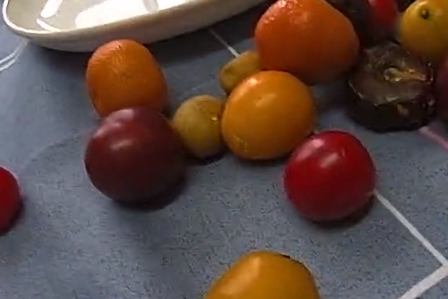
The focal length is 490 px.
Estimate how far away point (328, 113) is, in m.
0.22
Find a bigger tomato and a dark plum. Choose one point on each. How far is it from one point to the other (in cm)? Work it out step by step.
Bigger tomato: pixel (329, 175), depth ~ 16.3 cm
Dark plum: pixel (133, 155), depth ~ 17.9 cm
Gap across the image ~ 7.3 cm
Depth gap = 17.9 - 16.3 = 1.6 cm
Distance = sqrt(gap across the image**2 + depth gap**2) = sqrt(7.3**2 + 1.6**2) = 7.5 cm
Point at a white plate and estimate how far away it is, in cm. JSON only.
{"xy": [63, 33], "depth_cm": 24.0}
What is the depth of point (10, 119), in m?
0.26
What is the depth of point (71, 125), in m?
0.24
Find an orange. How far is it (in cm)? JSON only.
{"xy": [125, 77], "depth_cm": 20.9}
